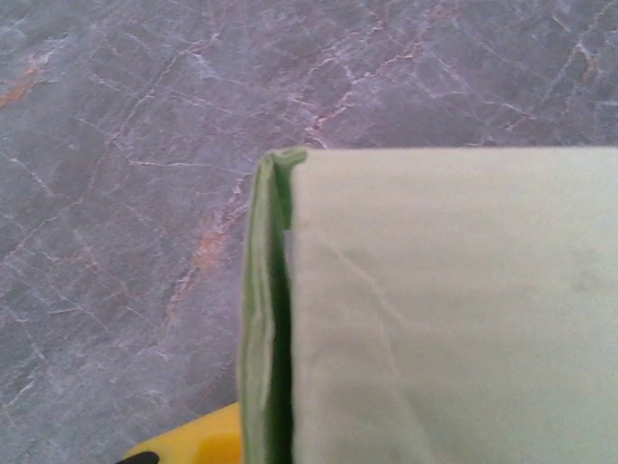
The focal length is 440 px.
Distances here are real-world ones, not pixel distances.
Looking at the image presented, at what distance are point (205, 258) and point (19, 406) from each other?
0.241 ft

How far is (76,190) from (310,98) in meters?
0.10

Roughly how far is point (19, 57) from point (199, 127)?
79mm

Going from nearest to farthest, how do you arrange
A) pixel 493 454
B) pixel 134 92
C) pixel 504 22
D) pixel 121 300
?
pixel 493 454 → pixel 121 300 → pixel 134 92 → pixel 504 22

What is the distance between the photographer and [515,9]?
0.700 ft

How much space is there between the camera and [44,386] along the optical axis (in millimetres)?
135

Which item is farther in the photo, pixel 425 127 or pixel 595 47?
pixel 595 47

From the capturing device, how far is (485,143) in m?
0.19

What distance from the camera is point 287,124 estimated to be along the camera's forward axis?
0.581ft

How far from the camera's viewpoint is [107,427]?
0.439ft

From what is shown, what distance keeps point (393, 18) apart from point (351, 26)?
0.02 meters

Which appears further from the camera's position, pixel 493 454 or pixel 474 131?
pixel 474 131

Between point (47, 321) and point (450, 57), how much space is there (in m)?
0.19

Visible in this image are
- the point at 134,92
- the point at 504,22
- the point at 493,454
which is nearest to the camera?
the point at 493,454

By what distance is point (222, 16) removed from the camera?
191mm

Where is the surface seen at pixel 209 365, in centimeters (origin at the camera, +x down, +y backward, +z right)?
(4.4, -14.4, -3.3)

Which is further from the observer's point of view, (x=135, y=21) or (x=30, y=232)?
(x=135, y=21)

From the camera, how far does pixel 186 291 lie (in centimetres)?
15.1

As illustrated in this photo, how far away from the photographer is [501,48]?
8.04 inches

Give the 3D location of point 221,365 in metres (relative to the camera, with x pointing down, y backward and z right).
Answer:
(0.044, -0.144, -0.029)

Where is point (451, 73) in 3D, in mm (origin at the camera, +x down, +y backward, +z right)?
(-70, -196, 63)

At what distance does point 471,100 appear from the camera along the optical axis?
0.630 ft

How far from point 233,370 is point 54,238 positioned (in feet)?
0.26
